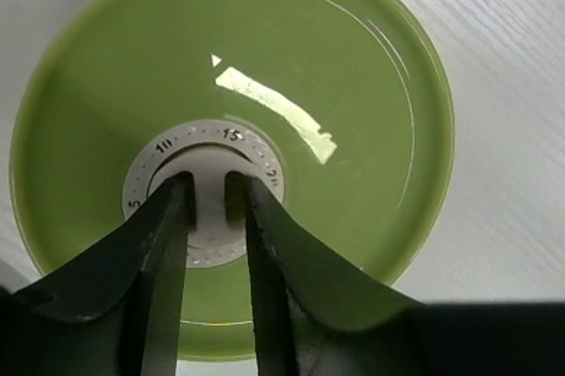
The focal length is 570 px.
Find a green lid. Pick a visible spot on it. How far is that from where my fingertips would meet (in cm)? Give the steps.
Where the fingertips would meet: at (210, 190), depth ≈ 14.9 cm
Green lid: at (275, 38), depth ≈ 13.9 cm
Forward = object depth - fingertip depth = 13.9 - 14.9 = -1.0 cm
Right of the fingertips ≈ 1.6 cm
Down from the fingertips ≈ -3.9 cm
Straight-line distance = √(forward² + right² + down²) = √((-1.0)² + 1.6² + (-3.9)²) = 4.3 cm
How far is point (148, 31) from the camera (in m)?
0.137
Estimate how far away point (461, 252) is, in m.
0.241
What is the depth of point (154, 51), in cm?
13.8
